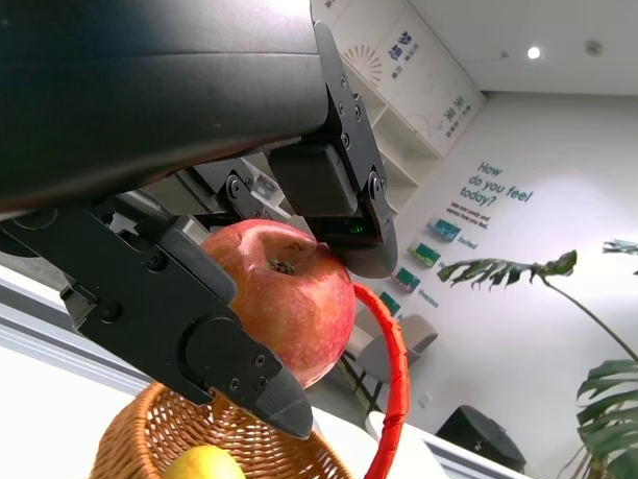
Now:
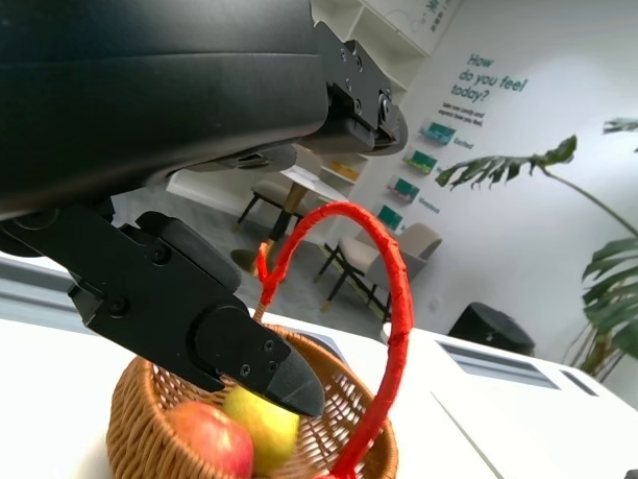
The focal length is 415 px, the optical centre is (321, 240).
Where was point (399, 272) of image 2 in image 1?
[400, 356]
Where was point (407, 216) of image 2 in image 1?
[405, 306]
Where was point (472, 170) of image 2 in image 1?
[474, 270]
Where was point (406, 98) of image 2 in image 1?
[416, 193]
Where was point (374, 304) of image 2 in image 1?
[361, 392]
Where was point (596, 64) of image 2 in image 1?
[598, 187]
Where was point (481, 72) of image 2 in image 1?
[489, 179]
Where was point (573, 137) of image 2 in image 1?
[574, 251]
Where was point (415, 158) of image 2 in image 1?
[419, 250]
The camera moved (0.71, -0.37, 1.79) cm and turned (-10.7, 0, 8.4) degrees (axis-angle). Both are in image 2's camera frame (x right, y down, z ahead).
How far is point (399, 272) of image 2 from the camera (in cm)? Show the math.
Same point in image 1: (400, 356)
Lens distortion: small
Without the rotation = (400, 356) rotated by (10.7, 0, -8.4) degrees = (408, 264)
Parallax in x = 408 - 399 = 9 px, too small to triangulate
Depth ≈ 21.0 cm
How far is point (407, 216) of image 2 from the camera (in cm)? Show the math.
Same point in image 1: (405, 306)
Lens distortion: small
Without the rotation = (405, 306) rotated by (10.7, 0, -8.4) degrees = (407, 215)
Parallax in y = 215 - 216 = -1 px, too small to triangulate
Depth ≈ 352.2 cm
